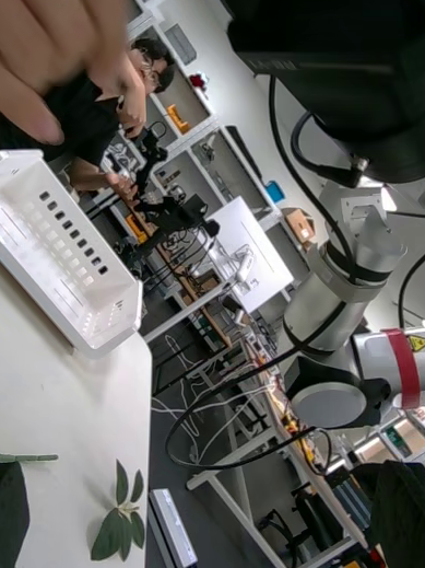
[INFO] distance from the slotted basket at (54, 251) to the spot at (168, 514) (metres): 1.75
[INFO] the slotted basket at (54, 251) distance from lens (metres): 0.91
[INFO] nearer item, the spot at (257, 136) vs the spot at (80, 297): spot at (80, 297)
